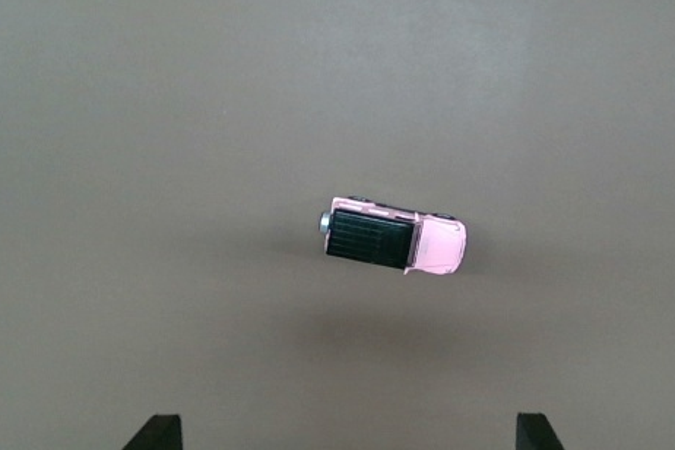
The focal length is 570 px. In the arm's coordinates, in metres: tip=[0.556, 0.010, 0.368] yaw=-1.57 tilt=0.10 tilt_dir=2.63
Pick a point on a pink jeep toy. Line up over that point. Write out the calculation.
Pink jeep toy: at (370, 233)
Going straight down, the gripper lands at: (391, 221)
Error right in the picture ≈ -0.017 m
Error up in the picture ≈ -0.008 m
Picture right, in the arm's axes = (cos(yaw), sin(yaw)) = (cos(-1.57), sin(-1.57)) = (0.001, -1.000)
Picture up, in the arm's axes = (-sin(yaw), cos(yaw)) = (1.000, 0.001)
Move = error right × picture right + error up × picture up = -0.017 × (0.001, -1.000) + (-0.008) × (1.000, 0.001) = (-0.008, 0.017) m
Goal = tip + move = (0.556, 0.010) + (-0.008, 0.017) = (0.548, 0.027) m
Length of the move = √((-0.008)² + 0.017²) = 0.019 m
Lined up to begin with (within 0.02 m)? 0.019 < 0.02, so yes
